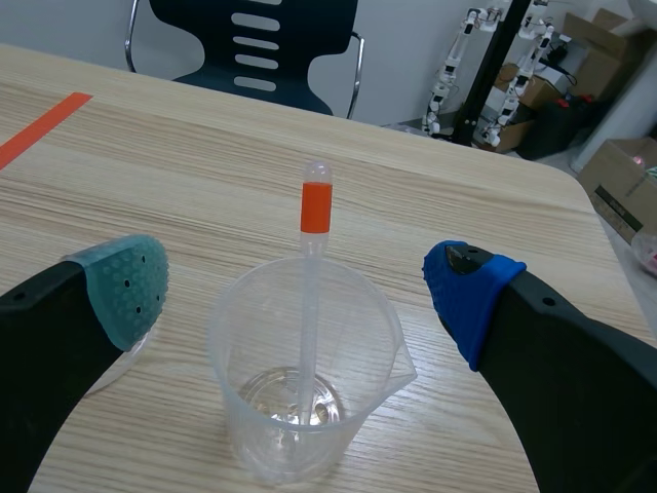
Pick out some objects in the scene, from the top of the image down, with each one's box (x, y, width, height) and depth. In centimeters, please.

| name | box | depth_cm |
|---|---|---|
| dark blue chair | [125, 0, 239, 119] | 97.3 |
| cardboard box | [564, 9, 90, 92] | 178.2 |
| cardboard box | [495, 65, 69, 46] | 178.1 |
| red tape strip | [0, 92, 92, 77] | 35.1 |
| cardboard box | [579, 138, 78, 104] | 167.1 |
| plastic dropper pipette | [298, 162, 35, 263] | 16.4 |
| clear plastic beaker | [208, 258, 209, 225] | 18.5 |

